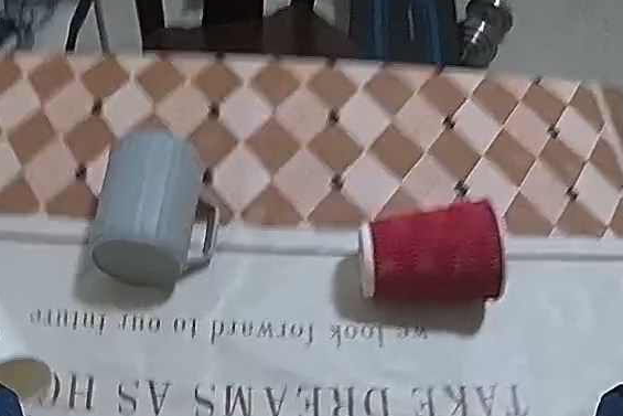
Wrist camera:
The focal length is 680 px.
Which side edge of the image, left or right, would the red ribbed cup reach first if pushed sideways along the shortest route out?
Right.
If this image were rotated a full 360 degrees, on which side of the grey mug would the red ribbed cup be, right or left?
Right.
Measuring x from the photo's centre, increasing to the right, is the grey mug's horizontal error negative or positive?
Negative.
